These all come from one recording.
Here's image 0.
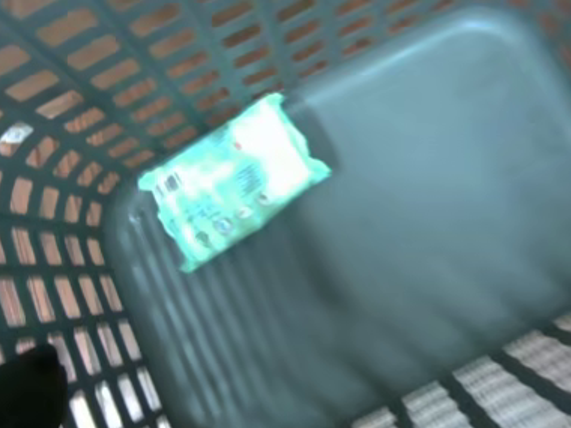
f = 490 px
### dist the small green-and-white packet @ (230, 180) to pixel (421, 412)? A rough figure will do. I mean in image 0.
roughly 8in

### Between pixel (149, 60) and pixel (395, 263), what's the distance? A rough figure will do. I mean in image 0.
My estimate is 8in.

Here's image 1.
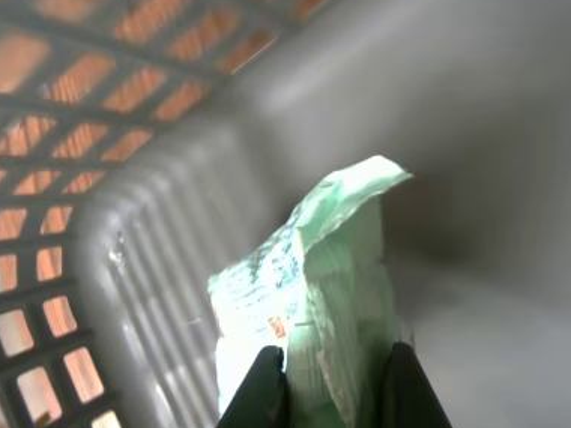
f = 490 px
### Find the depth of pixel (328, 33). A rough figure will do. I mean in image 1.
7in from the camera.

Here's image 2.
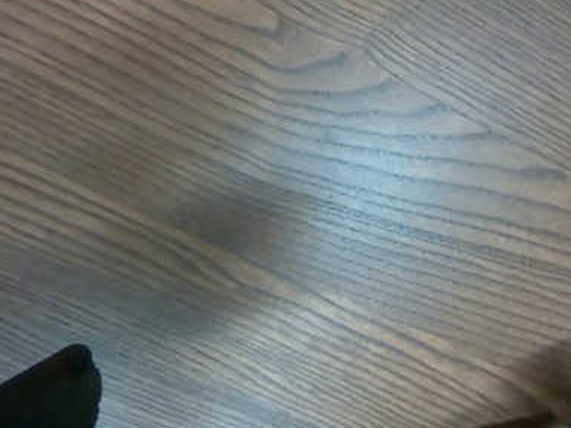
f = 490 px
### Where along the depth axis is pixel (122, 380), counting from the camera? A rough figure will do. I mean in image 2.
Around 10in.

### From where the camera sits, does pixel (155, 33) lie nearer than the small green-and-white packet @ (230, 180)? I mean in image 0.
Yes.

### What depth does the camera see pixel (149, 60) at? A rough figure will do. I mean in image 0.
About 11in from the camera.

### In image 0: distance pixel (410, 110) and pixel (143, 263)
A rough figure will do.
It comes to 9in.

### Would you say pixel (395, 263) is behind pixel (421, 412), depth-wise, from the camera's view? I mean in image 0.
Yes.

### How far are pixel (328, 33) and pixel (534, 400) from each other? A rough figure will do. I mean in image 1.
Estimated: 6in.

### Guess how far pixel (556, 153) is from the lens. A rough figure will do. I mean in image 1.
It's 6in away.

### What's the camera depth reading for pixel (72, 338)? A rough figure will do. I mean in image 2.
Roughly 10in from the viewpoint.

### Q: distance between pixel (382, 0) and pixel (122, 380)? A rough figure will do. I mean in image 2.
approx 10in

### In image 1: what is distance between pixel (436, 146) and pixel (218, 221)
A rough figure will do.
Best guess: 4in.

